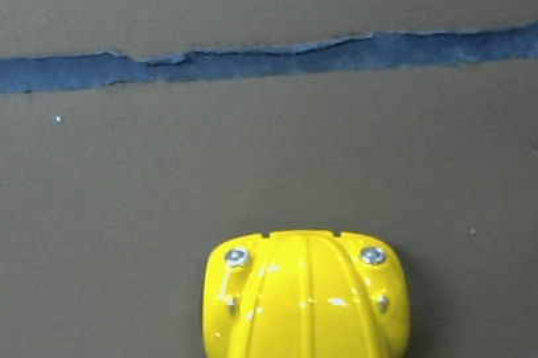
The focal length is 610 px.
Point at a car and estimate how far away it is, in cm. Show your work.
Location: (307, 305)
Edges: (204, 346), (405, 346)
Span in the image = 405 − 204 = 201 px
Physical span ≈ 4.4 cm
Distance from the camera = focal length × physical span / span in the image = 610 × 4.4 / 201 = 13.4 cm
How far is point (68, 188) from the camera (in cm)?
16.2
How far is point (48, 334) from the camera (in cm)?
16.2
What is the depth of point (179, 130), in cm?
16.0
